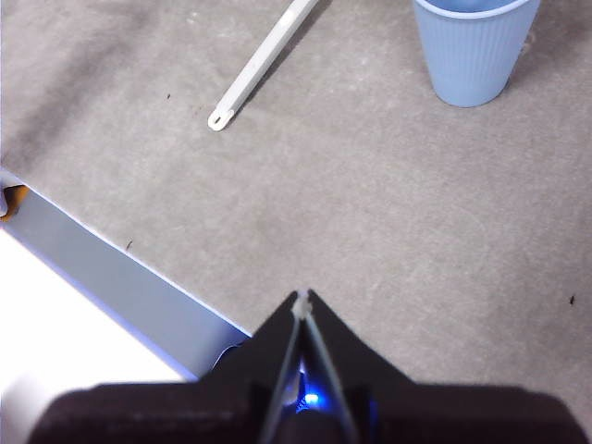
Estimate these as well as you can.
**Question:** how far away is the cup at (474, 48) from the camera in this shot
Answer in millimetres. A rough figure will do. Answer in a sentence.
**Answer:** From where the picture was taken, the cup at (474, 48) is about 245 millimeters away.

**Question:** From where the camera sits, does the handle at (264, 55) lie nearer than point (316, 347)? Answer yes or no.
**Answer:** no

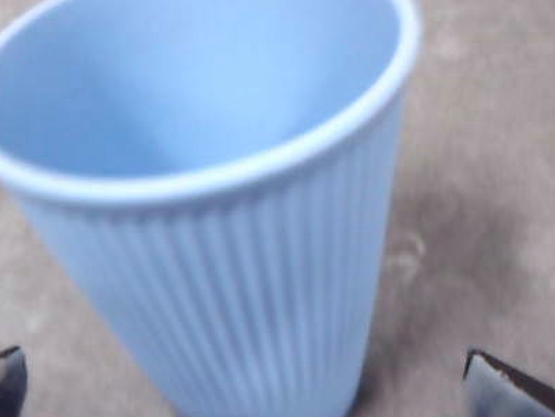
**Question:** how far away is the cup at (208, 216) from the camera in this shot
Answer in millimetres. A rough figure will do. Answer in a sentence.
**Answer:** From where the picture was taken, the cup at (208, 216) is about 91 millimeters away.

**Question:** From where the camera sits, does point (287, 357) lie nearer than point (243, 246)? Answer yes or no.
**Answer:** no

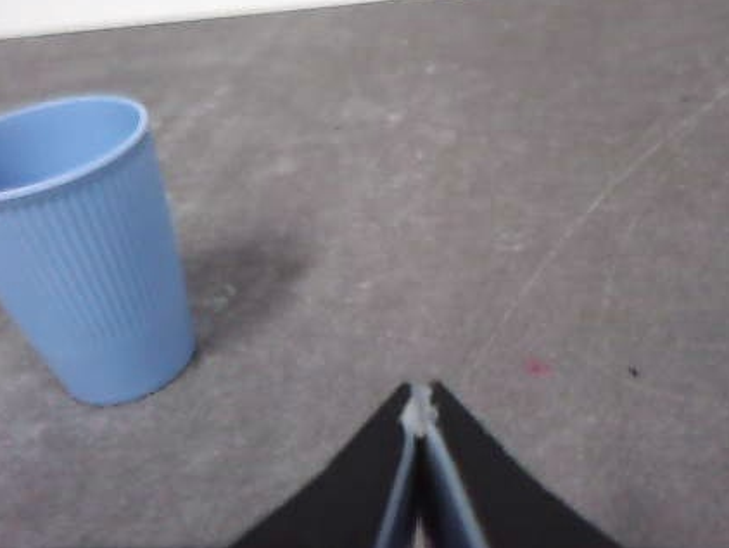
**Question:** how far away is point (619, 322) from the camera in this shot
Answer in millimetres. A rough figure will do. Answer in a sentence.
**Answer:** From where the picture was taken, point (619, 322) is about 315 millimeters away.

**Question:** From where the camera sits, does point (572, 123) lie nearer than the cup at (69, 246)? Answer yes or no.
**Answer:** no

